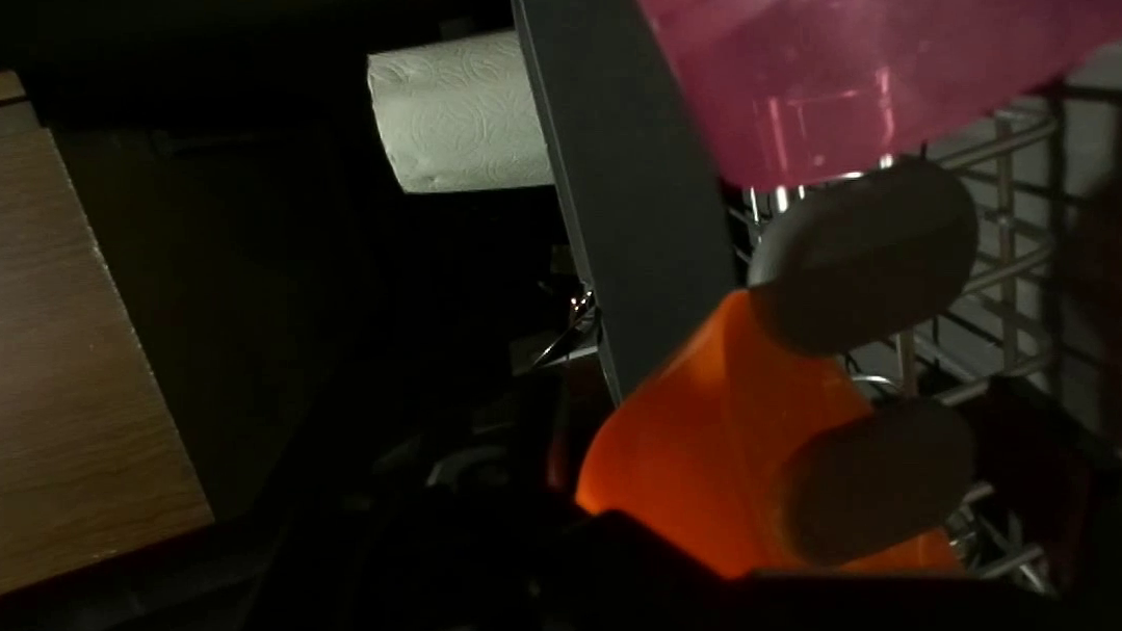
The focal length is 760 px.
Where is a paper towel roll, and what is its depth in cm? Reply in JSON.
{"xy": [450, 93], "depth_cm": 65.8}
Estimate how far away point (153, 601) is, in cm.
48.6
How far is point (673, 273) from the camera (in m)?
0.535
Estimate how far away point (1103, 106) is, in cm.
21.0
